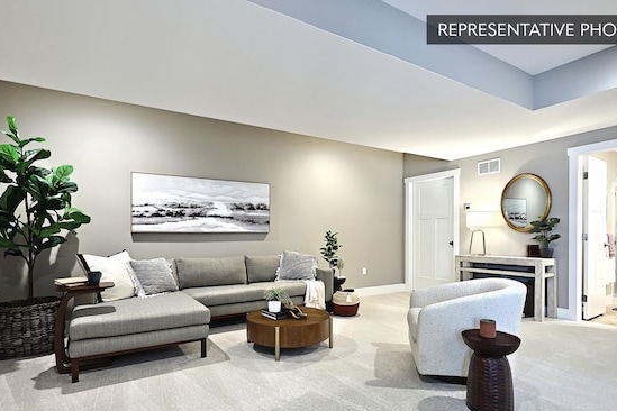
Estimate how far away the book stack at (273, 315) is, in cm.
336.3
